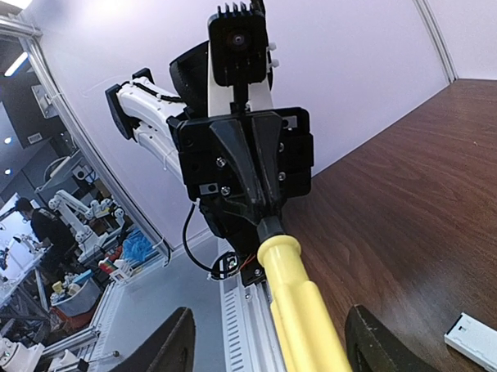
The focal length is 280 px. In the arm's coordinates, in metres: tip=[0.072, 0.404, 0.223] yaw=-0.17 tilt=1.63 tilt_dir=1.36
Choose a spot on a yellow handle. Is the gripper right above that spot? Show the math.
Yellow handle: at (309, 343)
Going straight down, the gripper lands at: (270, 322)
Error right in the picture ~ 0.017 m
Error up in the picture ~ -0.020 m
Picture right, in the arm's axes = (cos(yaw), sin(yaw)) = (cos(-0.17), sin(-0.17)) = (0.986, -0.169)
Picture up, in the arm's axes = (-sin(yaw), cos(yaw)) = (0.169, 0.986)
Move = error right * picture right + error up * picture up = 0.017 * (0.986, -0.169) + (-0.020) * (0.169, 0.986) = (0.013, -0.023) m
Goal = tip + move = (0.072, 0.404) + (0.013, -0.023) = (0.085, 0.381) m
Length of the move = sqrt(0.013**2 + (-0.023)**2) = 0.026 m
Lined up (within 0.02 m)? 0.026 >= 0.02, so no
